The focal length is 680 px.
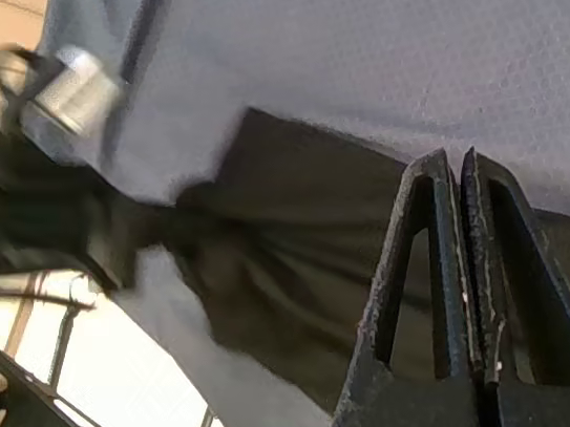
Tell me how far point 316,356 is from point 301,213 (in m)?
0.095

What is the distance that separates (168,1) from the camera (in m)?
0.583

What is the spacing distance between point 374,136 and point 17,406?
46.9 centimetres

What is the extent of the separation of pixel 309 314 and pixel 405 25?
201 millimetres

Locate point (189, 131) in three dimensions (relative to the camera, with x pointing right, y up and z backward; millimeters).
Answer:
(-73, 66, -555)

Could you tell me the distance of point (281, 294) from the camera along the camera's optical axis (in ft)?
1.518

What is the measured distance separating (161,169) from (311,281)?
187 millimetres

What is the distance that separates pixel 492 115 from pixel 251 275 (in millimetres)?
199

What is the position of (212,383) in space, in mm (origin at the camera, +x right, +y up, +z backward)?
(-51, -126, -522)

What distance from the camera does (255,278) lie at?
478 millimetres

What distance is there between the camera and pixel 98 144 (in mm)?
613

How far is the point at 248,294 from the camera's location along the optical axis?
1.584 ft

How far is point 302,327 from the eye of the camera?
17.71 inches

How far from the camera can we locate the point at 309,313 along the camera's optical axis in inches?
17.52

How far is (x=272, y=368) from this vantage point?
47.4 centimetres

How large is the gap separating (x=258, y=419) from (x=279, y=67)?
10.03 inches

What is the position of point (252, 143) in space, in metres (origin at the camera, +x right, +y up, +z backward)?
(-0.022, 0.052, -0.509)

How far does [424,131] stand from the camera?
42.4cm
